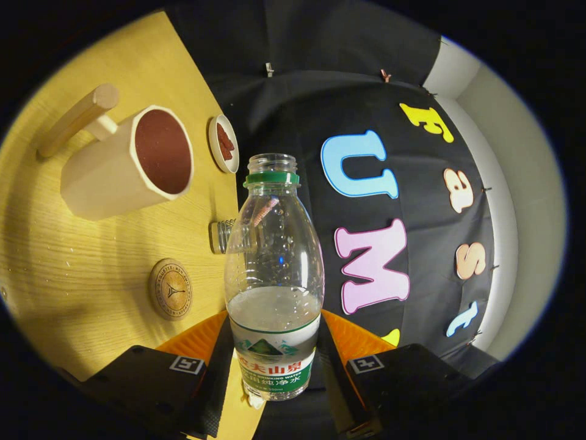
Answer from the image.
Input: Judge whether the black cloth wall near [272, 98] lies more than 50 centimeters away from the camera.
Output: Yes.
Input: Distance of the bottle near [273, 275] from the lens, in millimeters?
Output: Approx. 97 millimeters.
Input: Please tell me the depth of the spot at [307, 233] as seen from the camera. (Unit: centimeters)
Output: Approx. 10.8 centimeters.
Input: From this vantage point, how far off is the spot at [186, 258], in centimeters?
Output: Approx. 29.3 centimeters.
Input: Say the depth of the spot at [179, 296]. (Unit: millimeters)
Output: Approx. 229 millimeters.
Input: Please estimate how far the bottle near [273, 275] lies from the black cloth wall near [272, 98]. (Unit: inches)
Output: Approx. 38.1 inches.
